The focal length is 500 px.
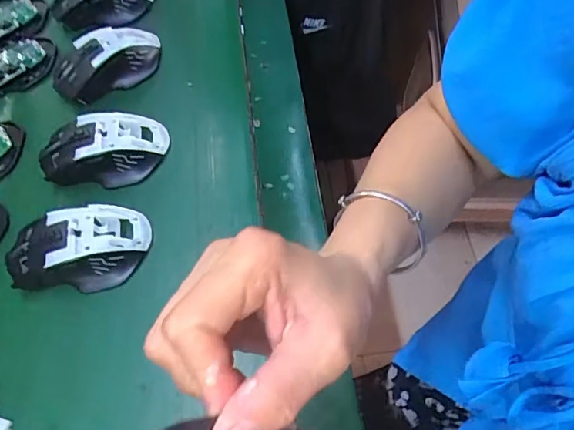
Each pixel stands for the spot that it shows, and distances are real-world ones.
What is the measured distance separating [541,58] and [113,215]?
328 millimetres

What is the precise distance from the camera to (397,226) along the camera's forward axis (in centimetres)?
28.8

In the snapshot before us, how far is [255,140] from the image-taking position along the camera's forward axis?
1.539 ft

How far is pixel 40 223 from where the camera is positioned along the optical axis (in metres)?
0.41

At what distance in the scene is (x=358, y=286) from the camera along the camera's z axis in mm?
227

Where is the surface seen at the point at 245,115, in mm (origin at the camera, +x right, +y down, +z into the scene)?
(-41, -98, 487)

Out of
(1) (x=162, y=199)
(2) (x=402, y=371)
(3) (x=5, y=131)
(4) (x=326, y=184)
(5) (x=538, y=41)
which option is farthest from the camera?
(4) (x=326, y=184)

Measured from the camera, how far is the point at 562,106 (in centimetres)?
26.6

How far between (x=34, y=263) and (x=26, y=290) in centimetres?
2.6

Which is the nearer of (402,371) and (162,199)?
(162,199)

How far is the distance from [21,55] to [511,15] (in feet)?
1.61

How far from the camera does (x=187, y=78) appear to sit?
0.51 meters

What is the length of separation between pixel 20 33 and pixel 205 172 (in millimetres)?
293

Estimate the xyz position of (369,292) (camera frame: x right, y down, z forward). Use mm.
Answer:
(38, 36, 229)

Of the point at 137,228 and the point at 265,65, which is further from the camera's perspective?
the point at 265,65

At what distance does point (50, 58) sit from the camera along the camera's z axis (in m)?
0.54

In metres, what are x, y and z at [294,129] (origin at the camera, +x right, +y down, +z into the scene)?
(0.007, -0.079, 0.463)

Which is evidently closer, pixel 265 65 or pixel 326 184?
pixel 265 65

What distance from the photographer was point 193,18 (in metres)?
0.57

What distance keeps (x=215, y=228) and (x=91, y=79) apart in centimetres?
20.7

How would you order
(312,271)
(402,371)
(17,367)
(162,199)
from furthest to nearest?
(402,371) > (162,199) > (17,367) > (312,271)

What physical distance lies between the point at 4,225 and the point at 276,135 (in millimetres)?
255

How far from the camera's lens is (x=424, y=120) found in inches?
14.41
